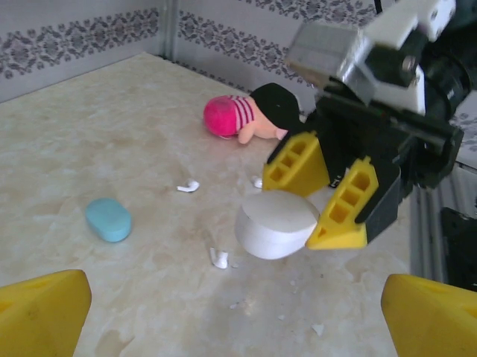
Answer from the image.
Input: Does the blue case measure less than 0.92 in from side to side?
Output: No.
Input: Estimate how far from the lens the blue case is. A rough figure will do.
Output: 13 in.
